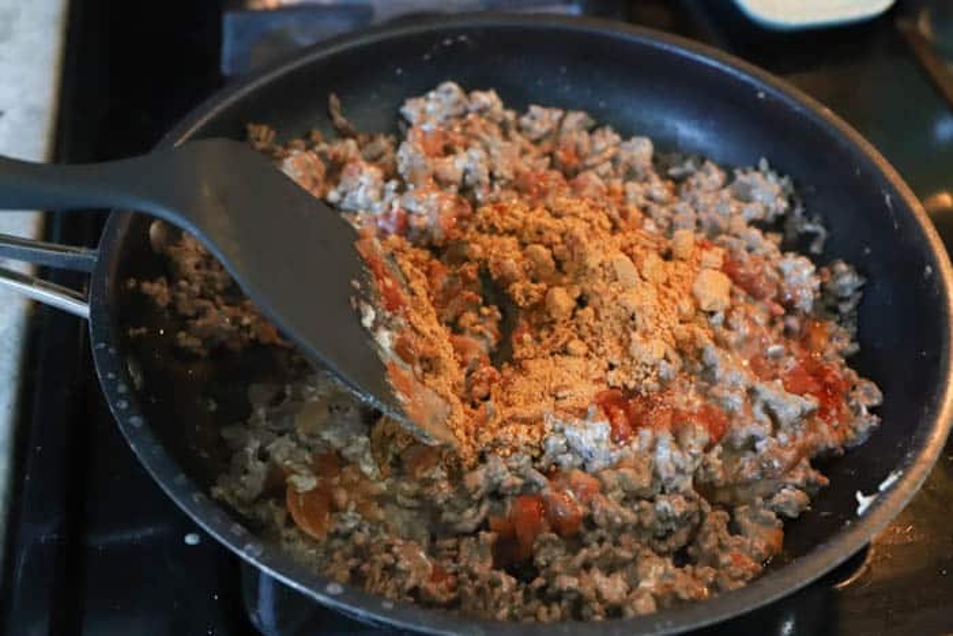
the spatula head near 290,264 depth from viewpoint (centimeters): 43
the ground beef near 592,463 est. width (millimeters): 229
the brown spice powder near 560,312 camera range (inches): 19
